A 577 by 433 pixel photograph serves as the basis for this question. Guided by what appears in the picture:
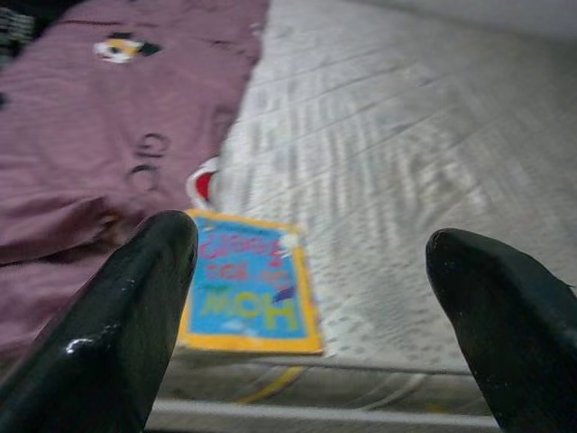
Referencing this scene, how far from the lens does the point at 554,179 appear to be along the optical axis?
2.483ft

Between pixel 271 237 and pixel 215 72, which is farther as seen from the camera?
pixel 215 72

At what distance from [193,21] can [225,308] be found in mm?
785

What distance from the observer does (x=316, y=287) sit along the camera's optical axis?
47.7 cm

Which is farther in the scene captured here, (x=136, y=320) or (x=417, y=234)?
(x=417, y=234)

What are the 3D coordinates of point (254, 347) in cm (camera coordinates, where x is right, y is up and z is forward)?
(-4.0, -14.1, 38.8)

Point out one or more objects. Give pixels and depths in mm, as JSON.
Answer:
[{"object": "book", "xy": [248, 293], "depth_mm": 430}]

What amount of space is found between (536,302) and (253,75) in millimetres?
840

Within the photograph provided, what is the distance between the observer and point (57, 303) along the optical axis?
0.375m

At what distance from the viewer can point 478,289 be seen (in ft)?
0.253

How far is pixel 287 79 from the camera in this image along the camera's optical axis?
836 millimetres

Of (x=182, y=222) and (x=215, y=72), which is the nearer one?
(x=182, y=222)

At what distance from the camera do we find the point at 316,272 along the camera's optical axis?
1.611 ft

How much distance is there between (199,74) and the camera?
73.9 cm

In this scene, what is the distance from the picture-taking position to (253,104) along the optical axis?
0.742 metres

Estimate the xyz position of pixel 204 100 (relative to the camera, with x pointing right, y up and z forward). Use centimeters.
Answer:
(-15.9, 20.9, 66.2)

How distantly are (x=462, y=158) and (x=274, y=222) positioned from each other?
448 millimetres

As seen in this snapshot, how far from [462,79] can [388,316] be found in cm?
84.1
